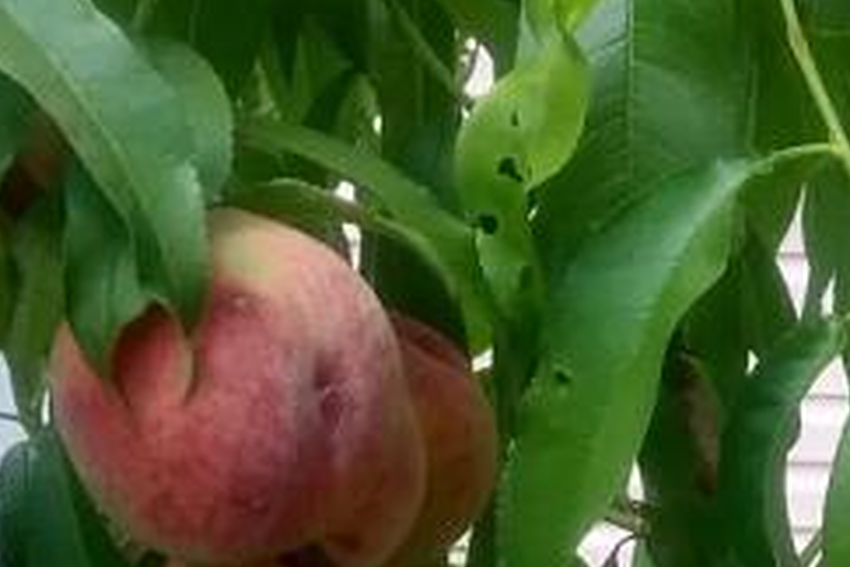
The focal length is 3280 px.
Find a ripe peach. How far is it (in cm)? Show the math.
Pixel: (250, 414)
Opposite edges: (61, 432), (407, 397)
Span in the image = √((407 − 61)² + (432 − 397)²) = 348 px
Actual span ≈ 6.7 cm
Distance from the camera = focal length × actual span ÷ span in the image = 3280 × 6.7 ÷ 348 = 63.1 cm
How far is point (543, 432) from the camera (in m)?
0.64
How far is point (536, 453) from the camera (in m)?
0.64
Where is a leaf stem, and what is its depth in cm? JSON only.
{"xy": [844, 141], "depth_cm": 66.2}
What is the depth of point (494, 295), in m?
0.65
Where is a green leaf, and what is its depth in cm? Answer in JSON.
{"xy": [599, 390], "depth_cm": 63.1}
